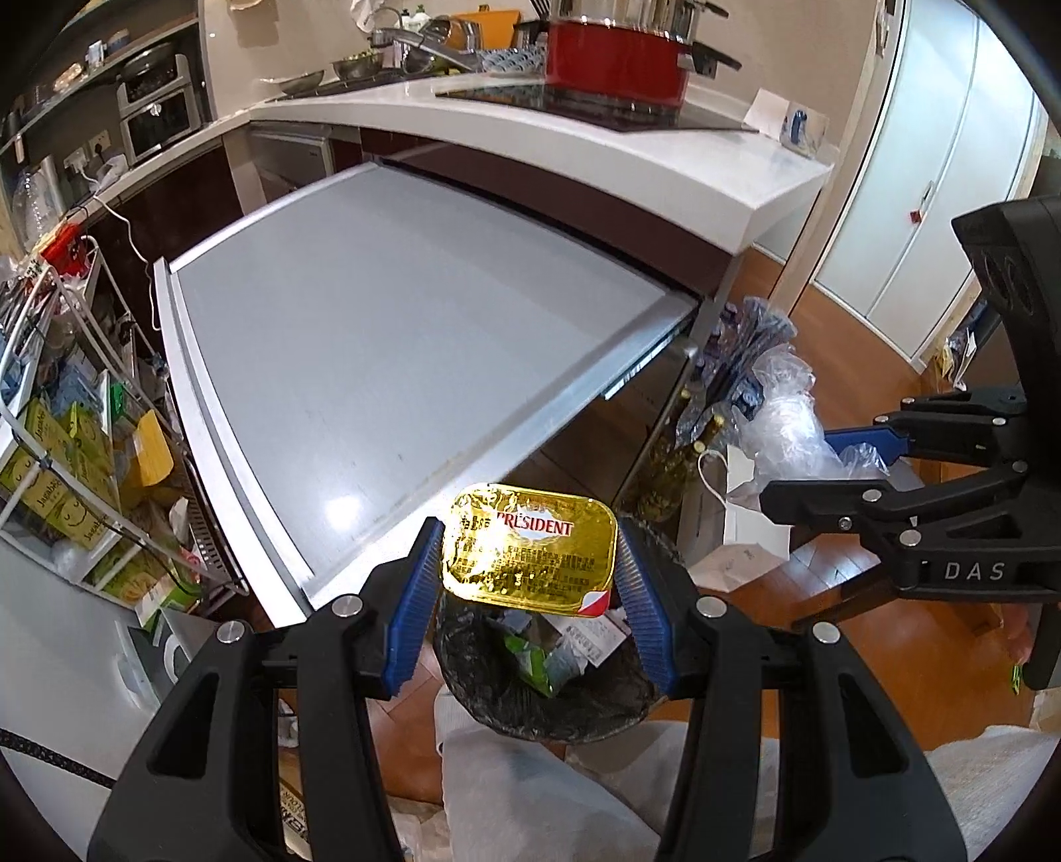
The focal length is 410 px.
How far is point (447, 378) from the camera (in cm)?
26.8
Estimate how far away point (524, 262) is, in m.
0.352
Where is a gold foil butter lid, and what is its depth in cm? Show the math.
Position in the image: (529, 554)
Opposite edges: (520, 609), (539, 490)
Size in the image = sqrt((539 - 520)^2 + (609 - 490)^2) = 121 px
Real size: about 3.4 cm
Depth = focal length * real size / size in the image = 410 * 3.4 / 121 = 11.5 cm
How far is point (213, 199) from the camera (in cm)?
89.9
